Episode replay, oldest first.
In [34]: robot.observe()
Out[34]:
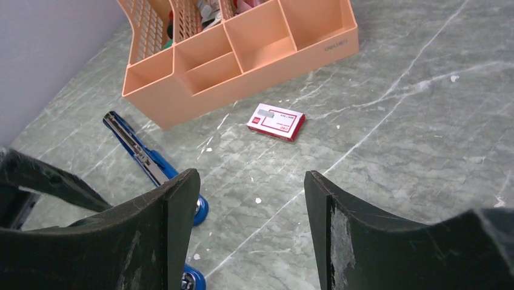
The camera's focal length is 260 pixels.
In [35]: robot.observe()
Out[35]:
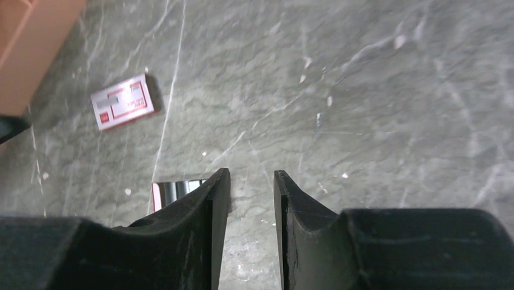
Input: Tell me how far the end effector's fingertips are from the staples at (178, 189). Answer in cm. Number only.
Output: 14.1
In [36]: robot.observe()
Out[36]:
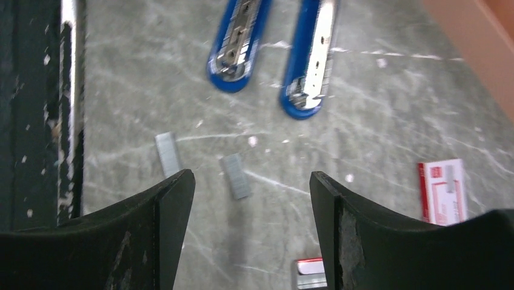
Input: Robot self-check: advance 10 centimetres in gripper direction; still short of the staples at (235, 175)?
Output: no
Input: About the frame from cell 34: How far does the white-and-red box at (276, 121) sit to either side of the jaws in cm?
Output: 2.4 right
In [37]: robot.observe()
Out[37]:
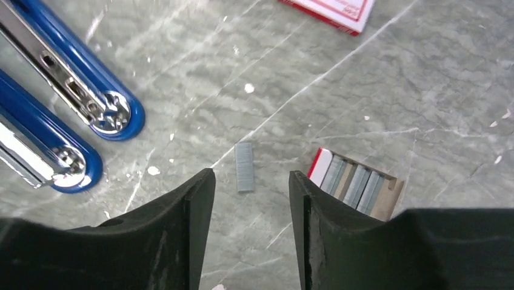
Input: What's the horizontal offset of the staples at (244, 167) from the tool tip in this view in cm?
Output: 0.7 left
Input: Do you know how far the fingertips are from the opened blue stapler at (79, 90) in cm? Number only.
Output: 12.2
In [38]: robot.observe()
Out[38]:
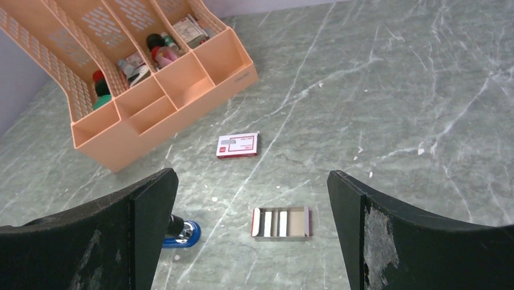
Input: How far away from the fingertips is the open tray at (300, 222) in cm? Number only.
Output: 22.2
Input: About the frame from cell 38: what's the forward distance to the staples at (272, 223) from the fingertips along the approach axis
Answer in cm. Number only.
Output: 6.4
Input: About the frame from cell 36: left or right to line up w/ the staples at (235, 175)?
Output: left
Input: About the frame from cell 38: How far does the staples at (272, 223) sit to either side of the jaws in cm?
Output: 2.1 right
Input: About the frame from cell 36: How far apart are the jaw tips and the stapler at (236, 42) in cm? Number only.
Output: 10.6
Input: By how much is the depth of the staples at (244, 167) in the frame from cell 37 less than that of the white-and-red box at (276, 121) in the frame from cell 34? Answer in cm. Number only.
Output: 14.9
